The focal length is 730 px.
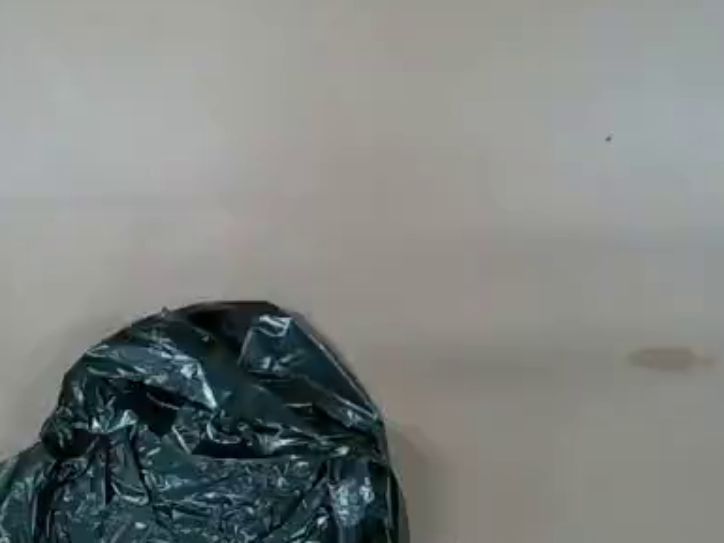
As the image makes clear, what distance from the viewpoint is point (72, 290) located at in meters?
0.597

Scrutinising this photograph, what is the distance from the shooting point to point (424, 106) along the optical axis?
60.4 cm

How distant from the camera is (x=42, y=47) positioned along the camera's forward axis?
575 millimetres

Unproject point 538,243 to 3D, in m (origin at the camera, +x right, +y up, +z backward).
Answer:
(0.144, 0.022, -0.625)

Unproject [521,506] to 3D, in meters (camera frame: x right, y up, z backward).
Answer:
(0.140, -0.209, -0.649)

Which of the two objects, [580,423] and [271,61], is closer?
[271,61]

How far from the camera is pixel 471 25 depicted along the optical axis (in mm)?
600

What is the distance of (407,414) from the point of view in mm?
632

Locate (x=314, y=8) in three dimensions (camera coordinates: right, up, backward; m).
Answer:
(-0.039, 0.207, -0.589)

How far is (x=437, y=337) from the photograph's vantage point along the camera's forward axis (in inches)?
24.66

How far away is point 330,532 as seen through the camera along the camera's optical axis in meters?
0.624

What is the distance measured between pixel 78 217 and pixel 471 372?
357 mm

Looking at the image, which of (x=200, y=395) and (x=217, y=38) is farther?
(x=217, y=38)

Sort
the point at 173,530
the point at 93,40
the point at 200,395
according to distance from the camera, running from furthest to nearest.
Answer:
the point at 173,530 → the point at 93,40 → the point at 200,395

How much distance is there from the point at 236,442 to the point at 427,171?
0.267m

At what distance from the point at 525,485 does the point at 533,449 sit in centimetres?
3.4

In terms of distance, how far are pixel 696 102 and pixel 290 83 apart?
32.4 cm

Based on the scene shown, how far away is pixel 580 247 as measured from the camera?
0.627m

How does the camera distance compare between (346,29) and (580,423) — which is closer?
(346,29)

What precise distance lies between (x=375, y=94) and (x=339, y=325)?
19.1 centimetres

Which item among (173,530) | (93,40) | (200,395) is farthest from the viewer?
(173,530)

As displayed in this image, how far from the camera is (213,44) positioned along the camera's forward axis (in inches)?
23.04

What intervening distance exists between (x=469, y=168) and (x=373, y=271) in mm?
114
